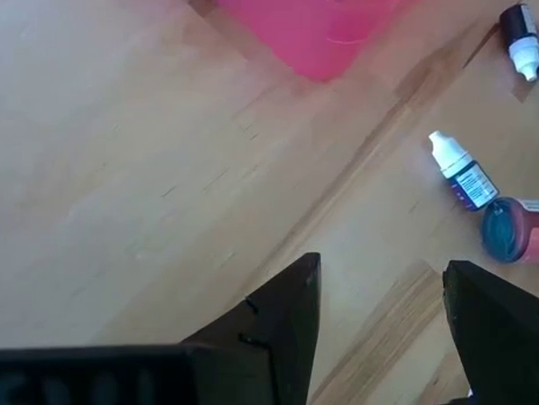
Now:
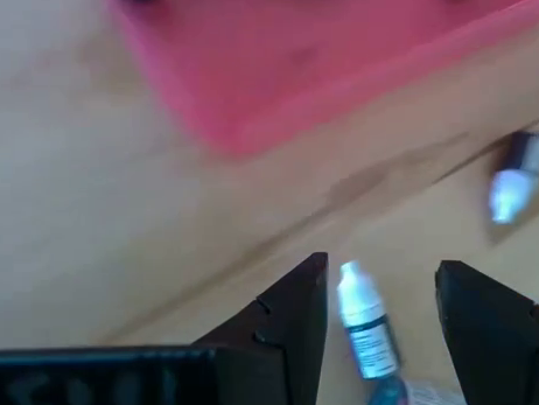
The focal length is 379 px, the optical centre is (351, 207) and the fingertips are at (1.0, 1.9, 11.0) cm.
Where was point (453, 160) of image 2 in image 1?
[471, 46]
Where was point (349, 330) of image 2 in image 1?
[453, 178]
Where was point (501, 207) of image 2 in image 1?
[526, 67]
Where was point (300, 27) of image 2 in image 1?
out of view
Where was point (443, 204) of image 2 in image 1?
[478, 79]
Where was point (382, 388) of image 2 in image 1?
[490, 210]
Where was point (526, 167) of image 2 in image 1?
[529, 32]
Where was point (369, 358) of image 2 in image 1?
[475, 191]
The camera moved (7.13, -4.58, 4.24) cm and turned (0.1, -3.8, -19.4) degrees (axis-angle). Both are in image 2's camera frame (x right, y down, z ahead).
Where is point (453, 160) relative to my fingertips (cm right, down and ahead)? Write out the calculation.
Same point in image 1: (471, 46)
Lens distortion: small
Without the rotation = (471, 46) rotated by (-0.1, 3.8, 19.4) degrees = (547, 97)
Disparity in x = 547 − 453 = 94 px
Pixels from centre = 547 − 351 = 196 px
Depth = (focal length × move right − pixels from centre × move ahead) ÷ disparity = (379 × 7.13 − 196 × 4.24) ÷ 94 = (2702.27 − 831.04) ÷ 94 = 1871.23 ÷ 94 = 19.9 cm
Right of the camera = (x − centre x) × depth ÷ focal length = (453 − 351) × 19.9 ÷ 379 = 5.4 cm
Down from the camera = (y − centre y) × depth ÷ focal length = (160 − 207) × 19.9 ÷ 379 = -2.5 cm
Offset = (right, down, depth) − fingertips = (5.4, -2.5, 19.9) − (1.0, 1.9, 11.0) = (4.4, -4.4, 8.9) cm
Would closing now pinch that exact spot? no
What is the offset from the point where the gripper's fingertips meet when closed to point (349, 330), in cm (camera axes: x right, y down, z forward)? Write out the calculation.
Same point in image 1: (453, 178)
Lens distortion: small
Without the rotation = (453, 178) rotated by (-0.1, 3.8, 19.4) degrees = (484, 219)
Disparity in x = 484 − 349 = 135 px
Pixels from centre = 484 − 351 = 133 px
Depth = (focal length × move right − pixels from centre × move ahead) ÷ disparity = (379 × 7.13 − 133 × 4.24) ÷ 135 = (2702.27 − 563.92) ÷ 135 = 2138.35 ÷ 135 = 15.8 cm
Right of the camera = (x − centre x) × depth ÷ focal length = (349 − 351) × 15.8 ÷ 379 = -0.1 cm
Down from the camera = (y − centre y) × depth ÷ focal length = (330 − 207) × 15.8 ÷ 379 = 5.1 cm
Offset = (right, down, depth) − fingertips = (-0.1, 5.1, 15.8) − (1.0, 1.9, 11.0) = (-1.1, 3.2, 4.8) cm
Would closing now pinch that exact spot? no
